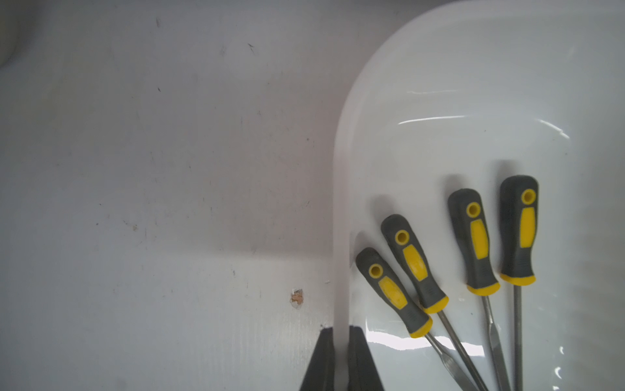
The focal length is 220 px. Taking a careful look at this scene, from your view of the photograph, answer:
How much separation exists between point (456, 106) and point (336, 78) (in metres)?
0.074

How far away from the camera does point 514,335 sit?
5.67 inches

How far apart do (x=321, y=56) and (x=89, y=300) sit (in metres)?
0.217

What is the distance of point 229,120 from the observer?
0.456 ft

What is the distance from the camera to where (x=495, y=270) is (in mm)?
139

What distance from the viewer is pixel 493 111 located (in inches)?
5.10

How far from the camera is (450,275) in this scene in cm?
14.1

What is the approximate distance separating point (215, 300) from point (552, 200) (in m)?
0.227

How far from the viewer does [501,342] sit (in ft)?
0.472

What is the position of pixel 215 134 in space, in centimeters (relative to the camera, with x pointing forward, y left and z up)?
(14.0, 7.0, 4.2)

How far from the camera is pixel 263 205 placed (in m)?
0.142

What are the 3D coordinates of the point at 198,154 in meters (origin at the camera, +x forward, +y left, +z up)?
(0.141, 0.082, 0.030)

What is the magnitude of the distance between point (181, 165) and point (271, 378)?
147 mm

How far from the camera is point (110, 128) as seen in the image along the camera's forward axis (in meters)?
0.140

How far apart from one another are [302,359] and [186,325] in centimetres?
8.3

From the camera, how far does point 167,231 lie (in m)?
0.144

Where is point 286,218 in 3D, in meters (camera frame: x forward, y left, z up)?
(0.142, 0.025, -0.009)
